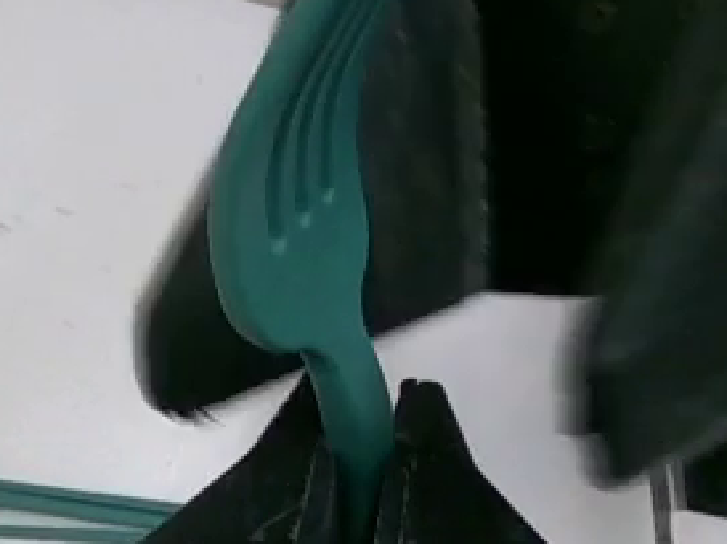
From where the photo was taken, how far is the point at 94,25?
2.516 feet

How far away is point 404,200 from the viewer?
146 mm

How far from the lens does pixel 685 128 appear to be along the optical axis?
0.097 meters

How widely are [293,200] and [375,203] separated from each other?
0.032 m

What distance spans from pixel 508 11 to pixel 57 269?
482 millimetres

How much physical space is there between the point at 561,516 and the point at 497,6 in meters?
0.443

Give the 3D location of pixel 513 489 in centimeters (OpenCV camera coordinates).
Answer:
(8.4, 12.1, 57.4)

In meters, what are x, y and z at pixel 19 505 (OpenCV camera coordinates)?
(-0.164, 0.112, 0.506)

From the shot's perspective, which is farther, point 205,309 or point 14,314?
point 14,314

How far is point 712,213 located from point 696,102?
0.013 m

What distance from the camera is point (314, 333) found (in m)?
0.111

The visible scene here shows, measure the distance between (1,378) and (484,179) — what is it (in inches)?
17.25

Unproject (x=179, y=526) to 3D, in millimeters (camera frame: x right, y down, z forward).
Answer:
(-16, 22, 91)

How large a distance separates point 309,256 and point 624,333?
3.8 cm

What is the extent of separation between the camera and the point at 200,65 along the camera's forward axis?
0.764 m

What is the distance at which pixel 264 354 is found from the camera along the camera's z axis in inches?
4.68

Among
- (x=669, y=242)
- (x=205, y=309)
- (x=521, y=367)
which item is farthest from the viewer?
(x=521, y=367)

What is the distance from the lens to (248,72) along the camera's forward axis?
30.30 inches

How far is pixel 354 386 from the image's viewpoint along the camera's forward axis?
0.379 ft

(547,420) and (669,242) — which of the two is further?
(547,420)

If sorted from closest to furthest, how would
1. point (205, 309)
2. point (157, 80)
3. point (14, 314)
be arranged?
point (205, 309) → point (14, 314) → point (157, 80)

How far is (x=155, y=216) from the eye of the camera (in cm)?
65.3
